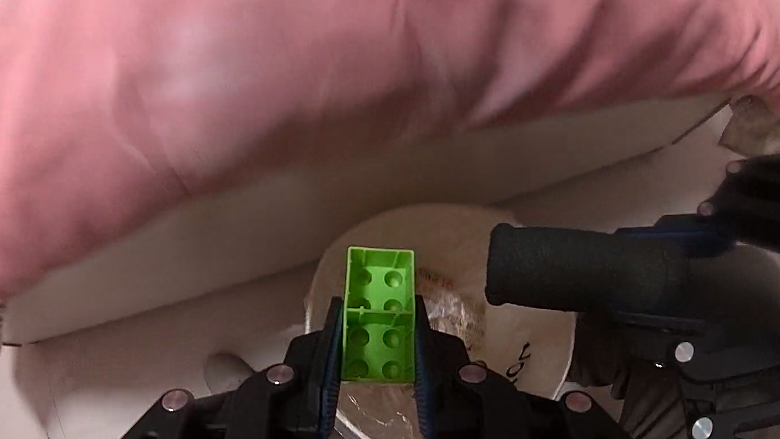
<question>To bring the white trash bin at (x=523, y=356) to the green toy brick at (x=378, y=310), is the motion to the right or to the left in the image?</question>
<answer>Left.</answer>
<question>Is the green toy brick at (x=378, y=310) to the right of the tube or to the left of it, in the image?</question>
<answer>Left.</answer>
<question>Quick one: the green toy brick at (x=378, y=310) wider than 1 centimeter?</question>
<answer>Yes.</answer>
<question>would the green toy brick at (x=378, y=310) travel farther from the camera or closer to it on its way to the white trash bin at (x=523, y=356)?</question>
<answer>Farther.</answer>
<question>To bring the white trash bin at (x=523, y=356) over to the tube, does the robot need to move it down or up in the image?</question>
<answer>Up.</answer>
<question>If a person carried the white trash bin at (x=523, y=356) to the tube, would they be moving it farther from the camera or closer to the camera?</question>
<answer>Closer.</answer>
